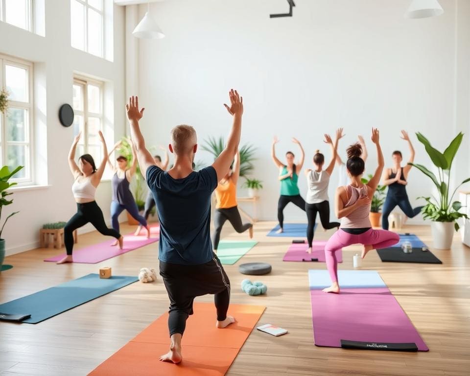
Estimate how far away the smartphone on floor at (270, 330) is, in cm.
322.5
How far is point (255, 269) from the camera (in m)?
4.879
